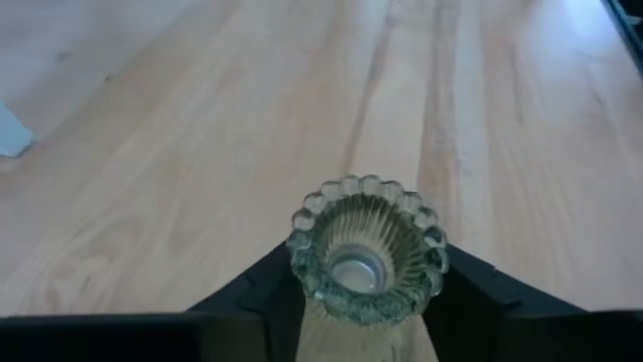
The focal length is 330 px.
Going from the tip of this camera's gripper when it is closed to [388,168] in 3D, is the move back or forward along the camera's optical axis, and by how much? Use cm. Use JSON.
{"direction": "forward", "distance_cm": 9.7}

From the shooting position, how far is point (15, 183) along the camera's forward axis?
0.591ft

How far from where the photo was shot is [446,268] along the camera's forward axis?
0.251 feet

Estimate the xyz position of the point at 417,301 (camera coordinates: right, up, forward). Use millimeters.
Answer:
(22, -27, 76)

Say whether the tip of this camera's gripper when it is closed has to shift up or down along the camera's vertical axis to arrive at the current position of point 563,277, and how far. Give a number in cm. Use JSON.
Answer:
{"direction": "down", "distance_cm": 3.1}

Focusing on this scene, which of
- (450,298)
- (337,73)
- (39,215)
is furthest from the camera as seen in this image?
(337,73)

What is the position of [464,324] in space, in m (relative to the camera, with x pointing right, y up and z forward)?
(0.030, -0.030, 0.069)

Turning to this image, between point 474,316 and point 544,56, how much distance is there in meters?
0.32

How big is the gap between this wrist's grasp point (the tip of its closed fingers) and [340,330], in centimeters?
6.4

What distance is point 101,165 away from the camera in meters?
0.19

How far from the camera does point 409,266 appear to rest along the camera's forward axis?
8.6cm

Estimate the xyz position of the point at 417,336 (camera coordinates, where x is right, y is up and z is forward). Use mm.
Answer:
(44, -71, 151)

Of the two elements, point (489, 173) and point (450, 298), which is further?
point (489, 173)

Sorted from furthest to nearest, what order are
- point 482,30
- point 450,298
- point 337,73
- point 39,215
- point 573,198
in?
point 482,30 > point 337,73 > point 573,198 > point 39,215 > point 450,298

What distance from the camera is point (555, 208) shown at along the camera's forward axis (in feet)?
0.66

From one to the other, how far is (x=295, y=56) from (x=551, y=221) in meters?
0.21

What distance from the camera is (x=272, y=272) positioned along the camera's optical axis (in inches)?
2.94

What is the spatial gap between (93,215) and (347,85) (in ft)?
0.61

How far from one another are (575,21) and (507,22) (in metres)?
0.08

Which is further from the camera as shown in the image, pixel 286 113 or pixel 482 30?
pixel 482 30

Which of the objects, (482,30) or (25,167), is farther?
(482,30)

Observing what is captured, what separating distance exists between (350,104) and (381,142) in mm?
41

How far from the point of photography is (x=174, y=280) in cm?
15.8

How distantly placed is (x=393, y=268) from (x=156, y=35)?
0.28m

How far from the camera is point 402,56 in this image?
10.87 inches

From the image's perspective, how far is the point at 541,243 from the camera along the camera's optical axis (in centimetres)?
18.5

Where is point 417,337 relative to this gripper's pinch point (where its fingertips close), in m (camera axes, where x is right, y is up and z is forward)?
(0.034, -0.052, 0.042)
